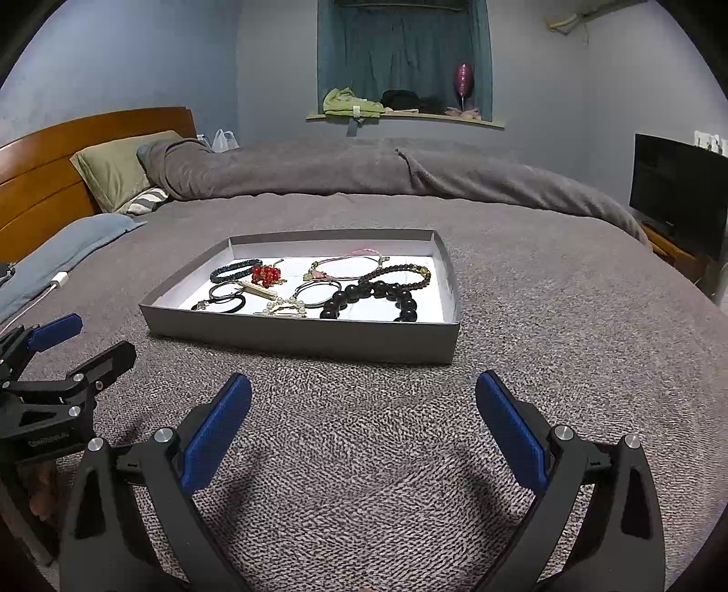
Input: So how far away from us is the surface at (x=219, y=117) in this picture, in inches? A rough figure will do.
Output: ~66 inches
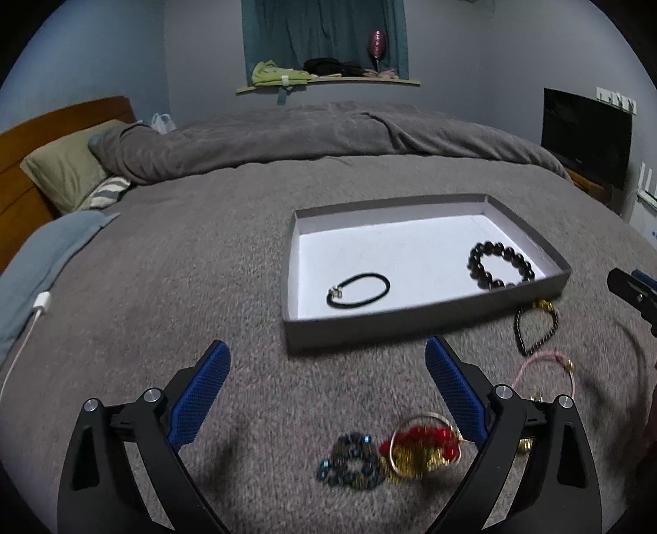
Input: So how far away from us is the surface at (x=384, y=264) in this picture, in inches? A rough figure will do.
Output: ~10 inches
